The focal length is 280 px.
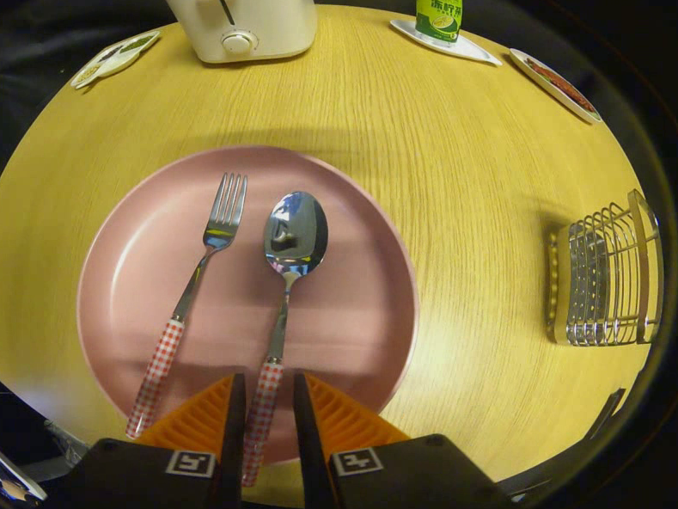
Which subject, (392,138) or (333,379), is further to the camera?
(392,138)

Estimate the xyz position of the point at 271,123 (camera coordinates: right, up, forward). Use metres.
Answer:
(-0.047, 0.122, 0.199)

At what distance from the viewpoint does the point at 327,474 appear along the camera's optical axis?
0.197 ft

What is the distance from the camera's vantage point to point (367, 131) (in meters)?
0.20

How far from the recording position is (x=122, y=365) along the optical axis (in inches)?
4.93

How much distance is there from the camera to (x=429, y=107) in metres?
0.21

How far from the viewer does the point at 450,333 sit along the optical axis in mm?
157

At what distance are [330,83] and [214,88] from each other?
0.373 ft

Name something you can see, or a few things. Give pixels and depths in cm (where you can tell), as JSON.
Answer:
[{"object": "wire cutlery holder", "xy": [604, 273]}, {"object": "pink round plate", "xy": [368, 311], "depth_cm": 15.1}]

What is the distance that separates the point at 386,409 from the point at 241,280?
4.87 inches

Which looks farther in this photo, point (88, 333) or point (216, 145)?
point (216, 145)

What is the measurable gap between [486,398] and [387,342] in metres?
0.09

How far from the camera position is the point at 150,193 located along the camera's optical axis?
0.15 m

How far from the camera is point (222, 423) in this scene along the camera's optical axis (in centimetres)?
8.3

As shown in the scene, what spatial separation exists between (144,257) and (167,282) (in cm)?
2.7

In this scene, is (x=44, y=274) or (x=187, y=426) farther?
(x=44, y=274)

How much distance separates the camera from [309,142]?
194 mm

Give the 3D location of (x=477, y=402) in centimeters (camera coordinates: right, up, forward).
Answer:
(9.9, -10.5, 14.5)
